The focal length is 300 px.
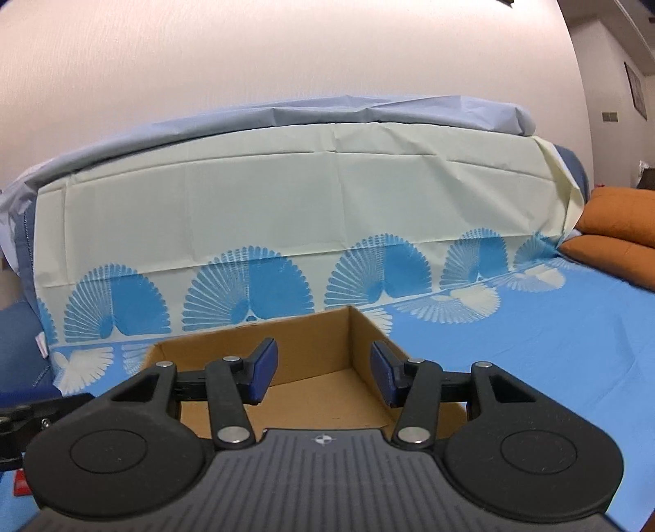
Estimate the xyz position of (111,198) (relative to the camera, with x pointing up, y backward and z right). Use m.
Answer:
(0.161, -0.513, -0.451)

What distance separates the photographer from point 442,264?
72.2 centimetres

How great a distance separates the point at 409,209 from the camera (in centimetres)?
69.0

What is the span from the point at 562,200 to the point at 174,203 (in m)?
1.228

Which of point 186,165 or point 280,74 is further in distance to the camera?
point 280,74

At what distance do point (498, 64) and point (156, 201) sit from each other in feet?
4.284

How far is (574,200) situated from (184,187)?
1.242 meters

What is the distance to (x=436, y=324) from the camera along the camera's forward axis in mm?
571

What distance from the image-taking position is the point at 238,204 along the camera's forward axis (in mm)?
590

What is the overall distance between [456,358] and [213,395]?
46.7cm

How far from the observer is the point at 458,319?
0.580 meters

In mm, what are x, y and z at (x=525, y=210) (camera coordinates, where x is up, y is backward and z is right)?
(204, -797, 629)

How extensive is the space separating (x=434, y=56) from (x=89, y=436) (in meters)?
1.157

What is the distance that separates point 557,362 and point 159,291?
74.5 cm

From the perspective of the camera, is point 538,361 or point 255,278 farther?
point 255,278

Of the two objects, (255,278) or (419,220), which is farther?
(419,220)

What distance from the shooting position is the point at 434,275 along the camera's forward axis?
2.362ft

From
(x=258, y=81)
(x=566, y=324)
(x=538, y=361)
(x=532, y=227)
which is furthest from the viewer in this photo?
(x=532, y=227)

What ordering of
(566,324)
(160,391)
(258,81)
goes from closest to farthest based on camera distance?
(160,391) < (566,324) < (258,81)

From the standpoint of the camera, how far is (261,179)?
1.968 feet

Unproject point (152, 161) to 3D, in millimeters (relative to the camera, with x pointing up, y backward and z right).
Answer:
(240, -537, -366)

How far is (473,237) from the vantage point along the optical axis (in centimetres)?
74.1

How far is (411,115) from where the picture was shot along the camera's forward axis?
708 mm
